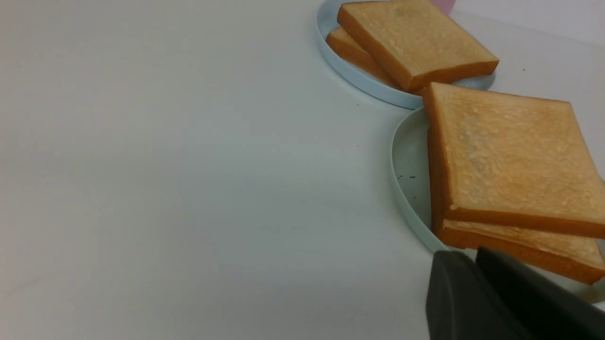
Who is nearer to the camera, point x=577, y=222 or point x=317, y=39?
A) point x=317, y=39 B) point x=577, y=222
B) point x=577, y=222
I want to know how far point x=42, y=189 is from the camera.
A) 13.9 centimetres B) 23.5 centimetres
B) 23.5 centimetres
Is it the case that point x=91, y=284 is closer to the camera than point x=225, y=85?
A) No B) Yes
B) Yes
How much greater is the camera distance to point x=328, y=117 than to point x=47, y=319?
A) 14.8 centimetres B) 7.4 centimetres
A) 14.8 centimetres
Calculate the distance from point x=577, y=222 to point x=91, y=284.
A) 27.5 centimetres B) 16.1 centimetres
A) 27.5 centimetres
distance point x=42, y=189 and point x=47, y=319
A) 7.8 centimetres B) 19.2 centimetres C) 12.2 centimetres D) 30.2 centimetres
A) 7.8 centimetres
